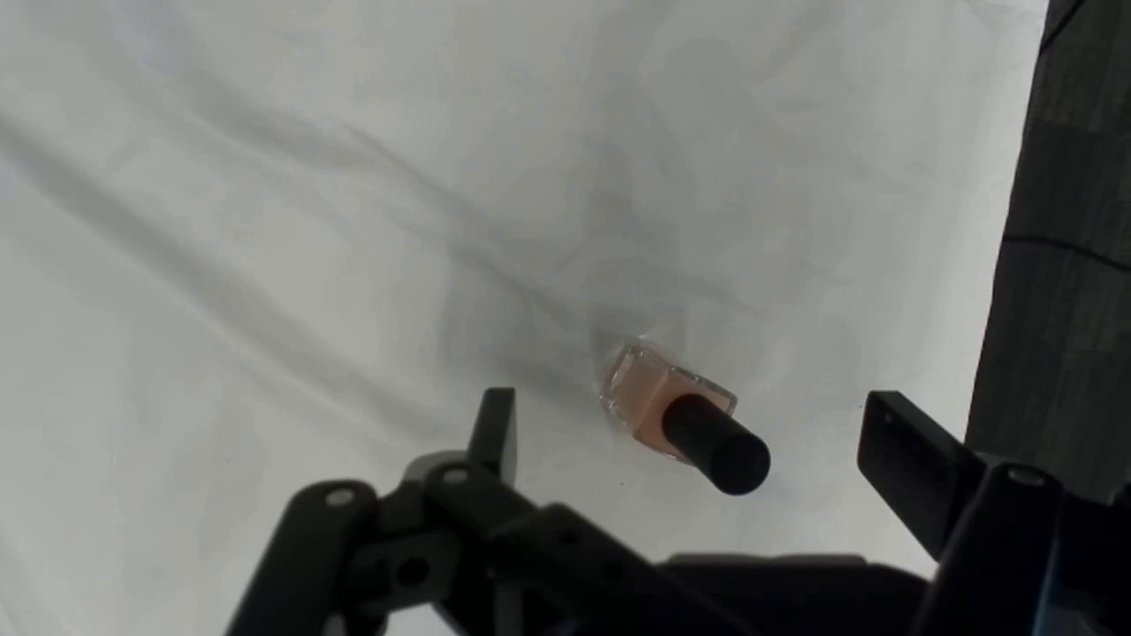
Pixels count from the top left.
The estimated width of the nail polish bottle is 0.027 metres.
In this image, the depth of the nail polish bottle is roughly 0.205 metres.
